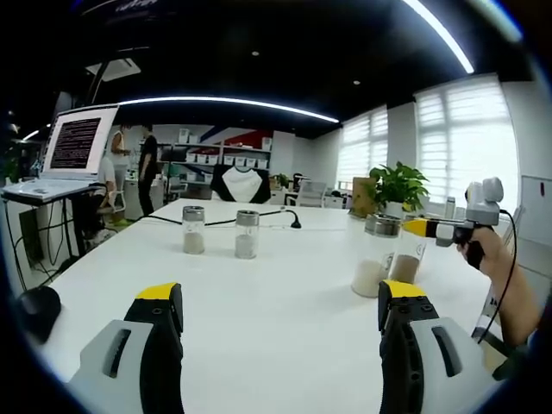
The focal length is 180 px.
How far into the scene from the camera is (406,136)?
2.177 metres

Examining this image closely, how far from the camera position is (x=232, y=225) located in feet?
1.851

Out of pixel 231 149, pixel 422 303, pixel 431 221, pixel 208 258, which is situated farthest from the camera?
pixel 231 149

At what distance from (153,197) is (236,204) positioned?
2960mm

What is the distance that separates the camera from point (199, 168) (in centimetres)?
451.9

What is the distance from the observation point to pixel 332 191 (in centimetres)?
367.7

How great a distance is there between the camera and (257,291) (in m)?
0.227

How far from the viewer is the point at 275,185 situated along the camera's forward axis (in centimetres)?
306.7

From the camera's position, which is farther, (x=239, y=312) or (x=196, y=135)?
(x=196, y=135)

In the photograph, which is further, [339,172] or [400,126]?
[339,172]

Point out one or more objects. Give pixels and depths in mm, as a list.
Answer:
- potted plant (397, 185): 804 mm

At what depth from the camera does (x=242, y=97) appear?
337.2 centimetres

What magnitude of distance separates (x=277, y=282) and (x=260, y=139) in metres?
5.024

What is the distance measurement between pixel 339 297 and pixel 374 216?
124mm

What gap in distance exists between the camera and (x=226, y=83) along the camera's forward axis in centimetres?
274.1

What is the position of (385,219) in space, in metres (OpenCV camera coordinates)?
(0.137, 0.019, 0.215)

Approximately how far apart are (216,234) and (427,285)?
0.504 meters

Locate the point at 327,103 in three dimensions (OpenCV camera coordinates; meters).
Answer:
(0.953, -2.153, 3.341)
